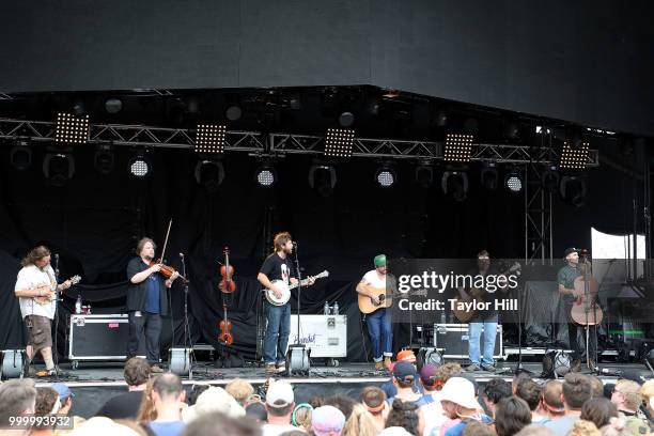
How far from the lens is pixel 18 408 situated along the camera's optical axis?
4879mm

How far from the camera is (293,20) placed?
44.2ft

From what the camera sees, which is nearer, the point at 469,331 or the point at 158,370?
the point at 158,370

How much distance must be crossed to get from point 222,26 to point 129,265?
3628 mm

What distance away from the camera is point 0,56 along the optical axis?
510 inches

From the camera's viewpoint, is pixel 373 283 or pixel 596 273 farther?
pixel 596 273

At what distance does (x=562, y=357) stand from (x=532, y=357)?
10.7 feet

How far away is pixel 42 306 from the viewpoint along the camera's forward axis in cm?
1252

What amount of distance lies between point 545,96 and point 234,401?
33.9 feet

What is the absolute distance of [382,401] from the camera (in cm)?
673

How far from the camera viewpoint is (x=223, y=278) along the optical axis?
14828mm

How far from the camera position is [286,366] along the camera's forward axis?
12758 millimetres

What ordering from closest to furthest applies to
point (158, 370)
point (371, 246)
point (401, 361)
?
point (401, 361), point (158, 370), point (371, 246)

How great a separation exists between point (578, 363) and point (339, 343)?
12.5ft

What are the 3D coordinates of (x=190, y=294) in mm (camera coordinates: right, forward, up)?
(-2320, 15961, -1301)

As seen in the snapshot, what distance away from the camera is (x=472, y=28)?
14492mm

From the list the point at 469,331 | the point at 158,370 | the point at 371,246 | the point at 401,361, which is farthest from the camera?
the point at 371,246

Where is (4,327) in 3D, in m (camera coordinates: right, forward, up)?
(-5.15, 14.98, -1.75)

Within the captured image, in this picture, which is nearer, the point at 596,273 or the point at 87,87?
the point at 87,87

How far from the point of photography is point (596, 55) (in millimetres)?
15508

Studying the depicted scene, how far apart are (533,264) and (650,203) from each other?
264 cm

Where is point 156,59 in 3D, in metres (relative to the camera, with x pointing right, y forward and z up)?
(-2.40, 13.20, 2.23)

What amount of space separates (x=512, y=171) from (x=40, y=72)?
838 centimetres
